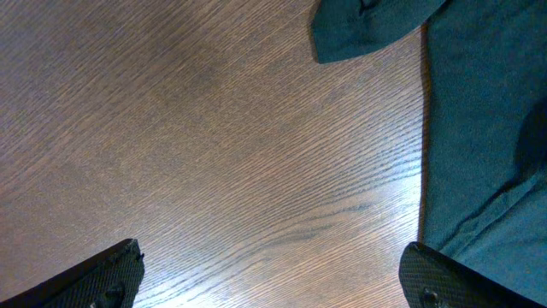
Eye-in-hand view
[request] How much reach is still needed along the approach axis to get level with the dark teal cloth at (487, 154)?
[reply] Approximately 111 millimeters
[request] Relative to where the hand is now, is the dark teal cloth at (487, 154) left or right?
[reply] Right
